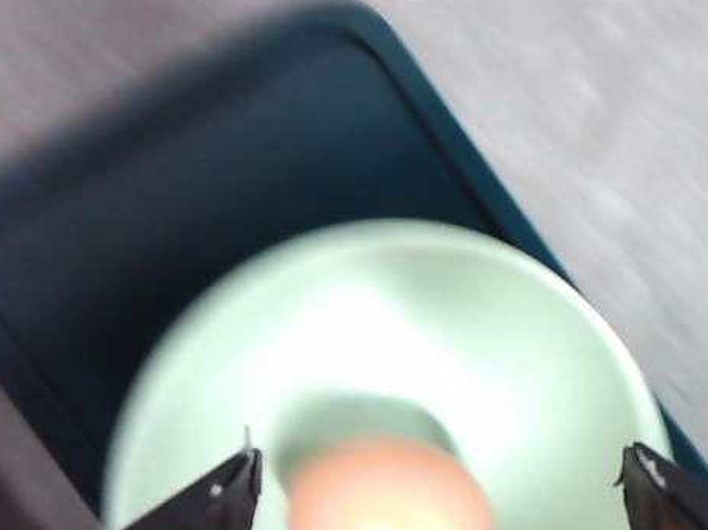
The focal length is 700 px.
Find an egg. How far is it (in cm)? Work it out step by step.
Pixel: (389, 519)
Edges: (288, 519), (493, 519)
Size in pixels = 493 - 288 = 205 px
Real size ≈ 6.1 cm
Depth = focal length · real size / size in pixels = 700 · 6.1 / 205 = 20.8 cm
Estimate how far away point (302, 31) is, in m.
0.239
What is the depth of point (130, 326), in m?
0.221
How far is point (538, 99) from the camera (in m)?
0.261
